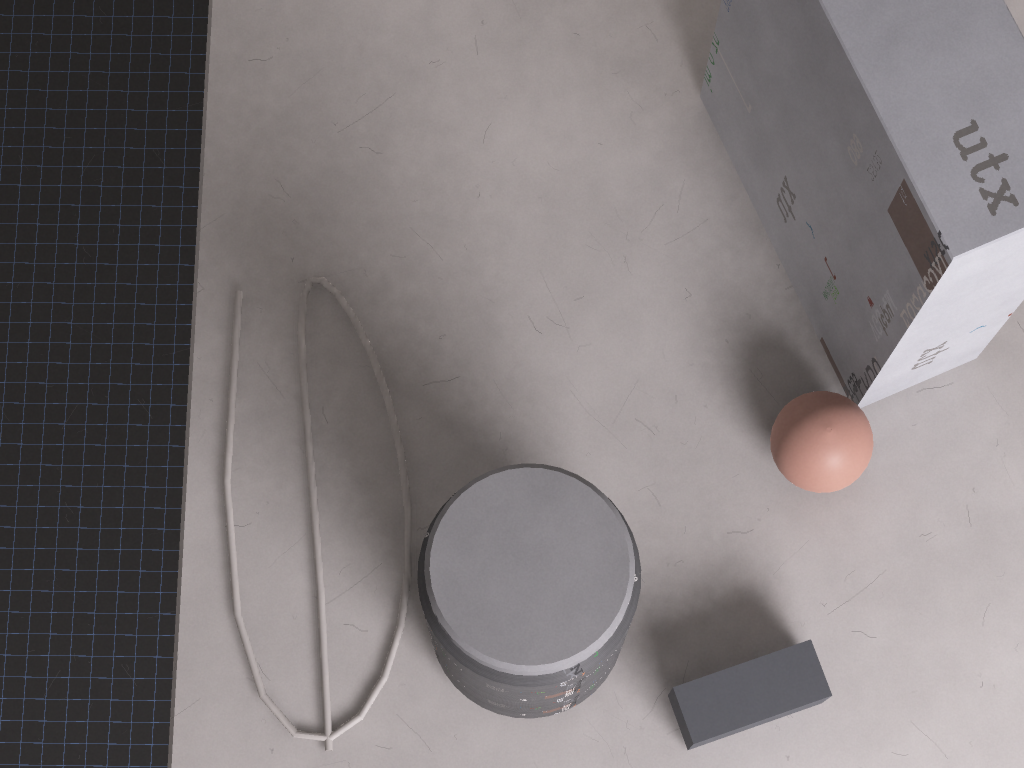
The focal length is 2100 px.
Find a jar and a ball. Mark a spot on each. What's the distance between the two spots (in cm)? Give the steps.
Jar: at (528, 589), depth ≈ 74.4 cm
Ball: at (821, 441), depth ≈ 85.9 cm
Gap across the image ≈ 13.1 cm
Depth gap = 85.9 − 74.4 = 11.5 cm
Straight-line distance = √(gap across the image² + depth gap²) = √(13.1² + 11.5²) = 17.4 cm
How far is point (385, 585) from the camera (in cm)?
88.7
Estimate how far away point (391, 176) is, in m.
0.93
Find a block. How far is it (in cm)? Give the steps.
Pixel: (749, 694)
Edge pixels: (677, 719), (821, 669)
Apparent span = √((821 − 677)² + (719 − 669)²) = 152 px
Physical span ≈ 6.2 cm
Depth = focal length × physical span ÷ apparent span = 2100 × 6.2 ÷ 152 = 85.7 cm
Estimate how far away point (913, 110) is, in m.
0.71
